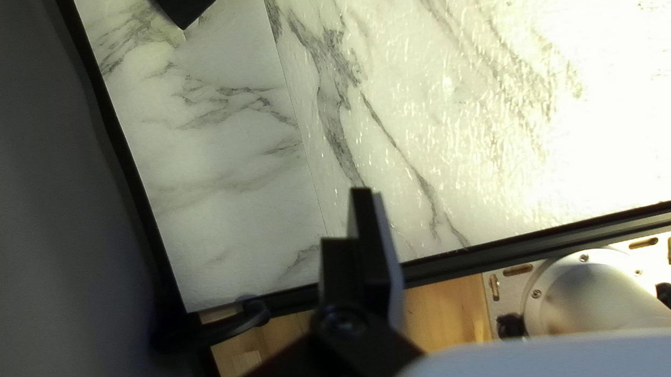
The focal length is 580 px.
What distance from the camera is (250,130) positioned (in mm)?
531

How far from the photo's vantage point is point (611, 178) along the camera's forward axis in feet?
1.821

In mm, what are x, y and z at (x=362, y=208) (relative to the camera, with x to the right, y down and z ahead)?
(6, 5, 136)

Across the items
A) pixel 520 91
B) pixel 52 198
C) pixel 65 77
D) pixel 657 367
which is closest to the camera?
pixel 657 367

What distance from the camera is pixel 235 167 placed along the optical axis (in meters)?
0.540

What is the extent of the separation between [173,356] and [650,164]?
48.8cm

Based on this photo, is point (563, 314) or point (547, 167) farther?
point (547, 167)

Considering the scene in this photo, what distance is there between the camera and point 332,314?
0.353 ft

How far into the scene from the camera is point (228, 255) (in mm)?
565

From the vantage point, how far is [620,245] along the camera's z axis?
0.574 metres

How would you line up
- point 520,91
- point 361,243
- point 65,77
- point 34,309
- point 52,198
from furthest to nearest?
point 520,91
point 65,77
point 52,198
point 34,309
point 361,243

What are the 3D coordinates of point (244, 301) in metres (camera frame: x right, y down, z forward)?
(-0.091, 0.113, 0.579)

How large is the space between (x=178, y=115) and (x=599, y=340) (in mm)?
483

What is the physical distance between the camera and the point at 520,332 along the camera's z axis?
59.4 cm

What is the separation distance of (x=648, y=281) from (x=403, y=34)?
1.101 feet

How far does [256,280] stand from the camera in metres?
0.573

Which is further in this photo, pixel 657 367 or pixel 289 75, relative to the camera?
pixel 289 75

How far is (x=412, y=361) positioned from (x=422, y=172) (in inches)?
18.22

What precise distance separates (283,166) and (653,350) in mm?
471

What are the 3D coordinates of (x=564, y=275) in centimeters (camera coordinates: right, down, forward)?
(20.8, 8.0, 54.9)

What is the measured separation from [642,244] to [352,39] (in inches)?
13.15

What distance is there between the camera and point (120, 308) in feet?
1.629

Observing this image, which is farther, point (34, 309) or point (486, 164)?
point (486, 164)
